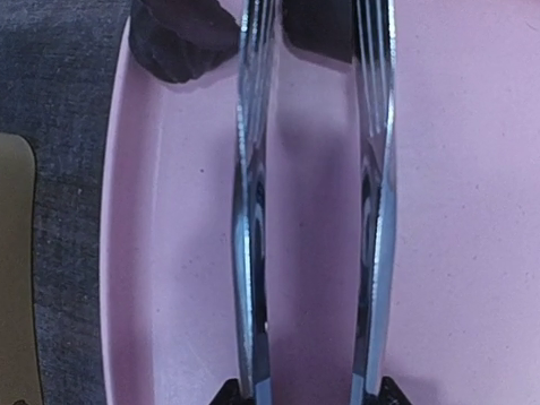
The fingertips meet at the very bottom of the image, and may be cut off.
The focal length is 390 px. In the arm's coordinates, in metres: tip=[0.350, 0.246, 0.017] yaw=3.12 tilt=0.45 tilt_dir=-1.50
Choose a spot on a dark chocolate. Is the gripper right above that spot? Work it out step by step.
Dark chocolate: pixel (182, 34)
Going straight down, the gripper lands at: (309, 388)
Gap right in the image: about -0.025 m
Gap up in the image: about 0.088 m
Image right, in the arm's axes = (cos(yaw), sin(yaw)) = (cos(3.12), sin(3.12)) = (-1.000, 0.022)
Image up, in the arm's axes = (-sin(yaw), cos(yaw)) = (-0.022, -1.000)
Move = gap right * image right + gap up * image up = -0.025 * (-1.000, 0.022) + 0.088 * (-0.022, -1.000) = (0.023, -0.089) m
Target = tip + move = (0.350, 0.246) + (0.023, -0.089) = (0.373, 0.157) m
Length of the move = sqrt(0.023^2 + (-0.089)^2) = 0.092 m
Lined up (within 0.02 m)? 0.092 >= 0.02, so no
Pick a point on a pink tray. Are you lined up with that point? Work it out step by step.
Pink tray: pixel (525, 336)
Going straight down, the gripper lands at: (309, 388)
Gap right in the image: about 0.064 m
Gap up in the image: about 0.010 m
Image right, in the arm's axes = (cos(yaw), sin(yaw)) = (cos(3.12), sin(3.12)) = (-1.000, 0.022)
Image up, in the arm's axes = (-sin(yaw), cos(yaw)) = (-0.022, -1.000)
Move = gap right * image right + gap up * image up = 0.064 * (-1.000, 0.022) + 0.010 * (-0.022, -1.000) = (-0.064, -0.009) m
Target = tip + move = (0.350, 0.246) + (-0.064, -0.009) = (0.286, 0.237) m
Length of the move = sqrt((-0.064)^2 + (-0.009)^2) = 0.065 m
Lined up (within 0.02 m)? 0.065 >= 0.02, so no
